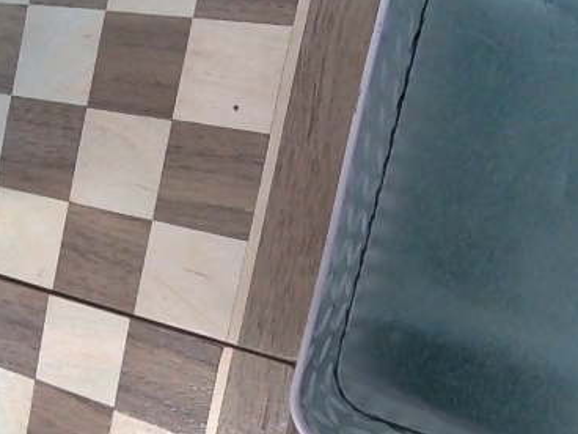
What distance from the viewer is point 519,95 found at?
0.172 metres

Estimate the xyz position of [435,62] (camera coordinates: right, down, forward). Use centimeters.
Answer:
(4.0, -4.3, 17.9)

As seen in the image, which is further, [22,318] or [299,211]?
[22,318]

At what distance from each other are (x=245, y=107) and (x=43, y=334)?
95 mm

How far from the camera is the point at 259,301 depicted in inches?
6.53

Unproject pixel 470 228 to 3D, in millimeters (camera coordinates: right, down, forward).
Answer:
(49, 4, 172)

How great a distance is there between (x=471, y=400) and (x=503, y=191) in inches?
2.25

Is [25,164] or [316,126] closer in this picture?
[316,126]

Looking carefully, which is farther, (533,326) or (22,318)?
(22,318)

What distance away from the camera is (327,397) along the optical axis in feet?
0.538

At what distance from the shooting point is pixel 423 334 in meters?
0.173

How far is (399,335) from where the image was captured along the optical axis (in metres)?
0.175

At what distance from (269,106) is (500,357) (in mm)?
92

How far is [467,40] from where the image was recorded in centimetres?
17.7

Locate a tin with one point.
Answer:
[363,209]

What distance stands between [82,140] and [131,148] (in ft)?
0.059

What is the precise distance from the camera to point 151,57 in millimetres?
183

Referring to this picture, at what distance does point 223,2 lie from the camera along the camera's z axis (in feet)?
0.581
